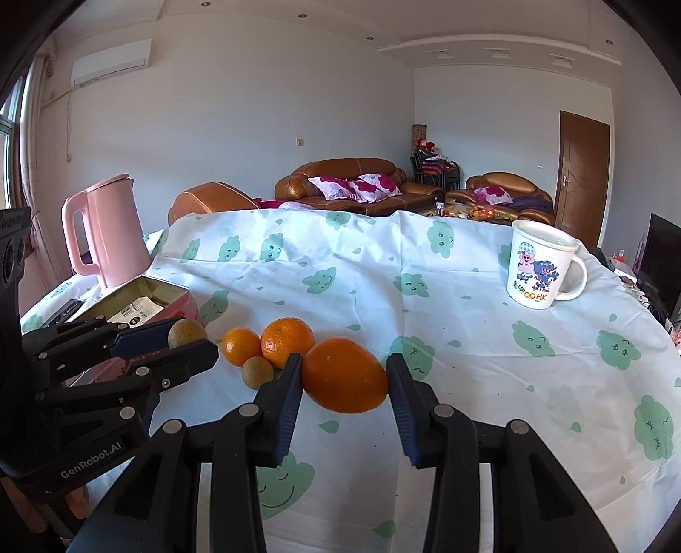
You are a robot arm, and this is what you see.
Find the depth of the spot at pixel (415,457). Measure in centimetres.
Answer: 6 cm.
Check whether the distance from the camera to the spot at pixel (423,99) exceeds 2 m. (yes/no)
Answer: Yes.
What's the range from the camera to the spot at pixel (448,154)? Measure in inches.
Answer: 147 in.
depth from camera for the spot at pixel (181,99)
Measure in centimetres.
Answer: 157 cm.
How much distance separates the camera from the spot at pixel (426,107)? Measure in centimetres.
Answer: 360 cm.
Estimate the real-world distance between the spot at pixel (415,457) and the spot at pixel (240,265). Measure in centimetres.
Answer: 41 cm.
